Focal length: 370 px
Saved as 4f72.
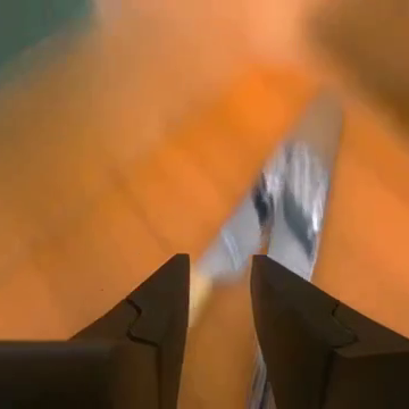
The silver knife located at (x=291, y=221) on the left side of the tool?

No

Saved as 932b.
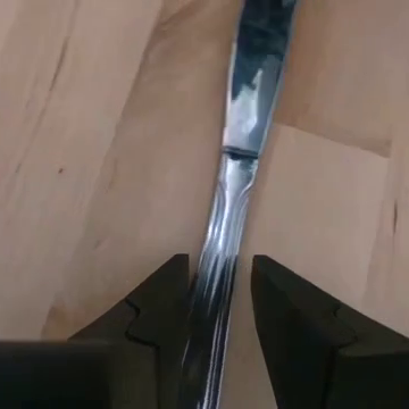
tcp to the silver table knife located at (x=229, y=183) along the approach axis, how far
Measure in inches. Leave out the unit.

0.6

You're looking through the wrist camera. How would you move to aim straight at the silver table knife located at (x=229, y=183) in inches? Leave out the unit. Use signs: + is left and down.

+0.0, -0.9

